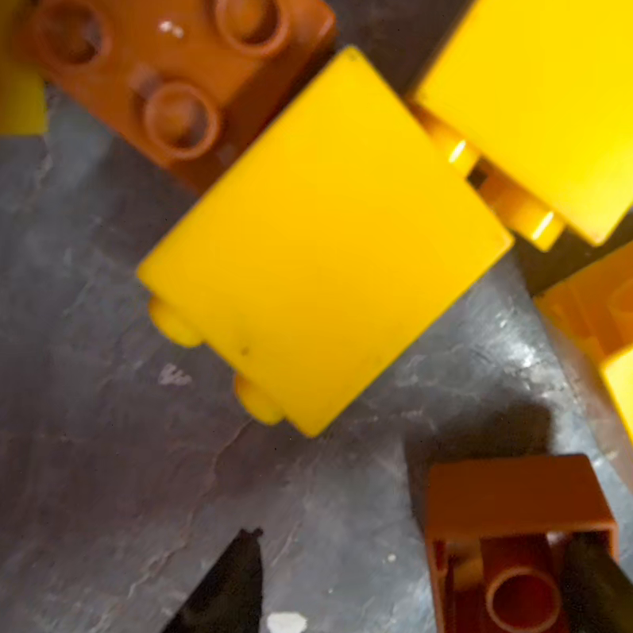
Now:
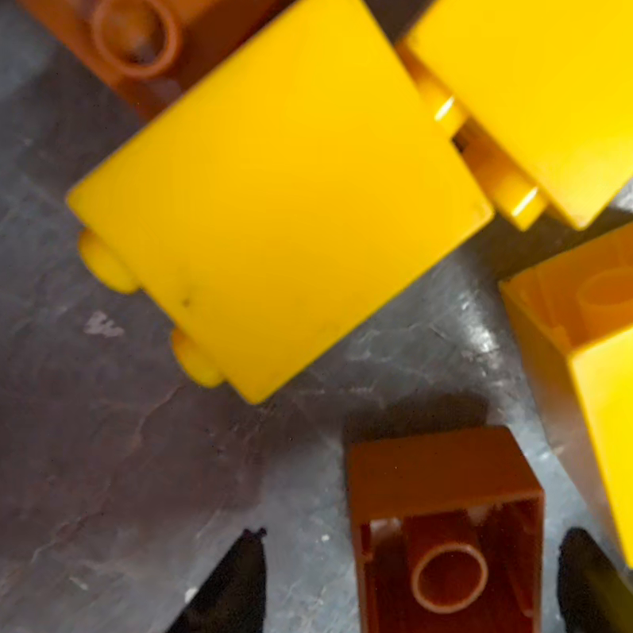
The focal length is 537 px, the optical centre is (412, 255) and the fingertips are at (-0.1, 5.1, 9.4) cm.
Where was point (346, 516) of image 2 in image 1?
[413, 536]
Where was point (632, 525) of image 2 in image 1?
out of view
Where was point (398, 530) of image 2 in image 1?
[469, 549]
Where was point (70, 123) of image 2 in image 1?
[132, 200]
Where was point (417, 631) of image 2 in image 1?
out of view
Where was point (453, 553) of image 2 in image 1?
[525, 578]
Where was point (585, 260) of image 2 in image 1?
[615, 268]
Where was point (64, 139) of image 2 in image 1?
[128, 214]
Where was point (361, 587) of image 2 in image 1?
[437, 603]
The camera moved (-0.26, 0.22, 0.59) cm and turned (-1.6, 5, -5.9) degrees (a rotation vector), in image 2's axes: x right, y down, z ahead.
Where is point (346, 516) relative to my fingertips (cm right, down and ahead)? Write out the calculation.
In image 1: (413, 536)
Lens distortion: small, but non-square pixels can throw off triangulation
Estimated depth: about 11.1 cm
Right of the camera: about -1.4 cm
Down from the camera: about 5.0 cm
From the fingertips = (right, down, depth) - fingertips = (-1.4, 5.0, 11.1) - (-0.1, 5.1, 9.4) = (-1.3, -0.1, 1.7) cm
Is that point where the fingertips would close? no
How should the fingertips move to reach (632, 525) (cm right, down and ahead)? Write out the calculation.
In image 1: out of view, so can't triangulate
Estimated depth: about 8.3 cm
Right of the camera: about 3.4 cm
Down from the camera: about 3.9 cm
From the fingertips = (right, down, depth) - fingertips = (3.4, 3.9, 8.3) - (-0.1, 5.1, 9.4) = (3.5, -1.2, -1.1) cm
Is that point where the fingertips would close? maybe
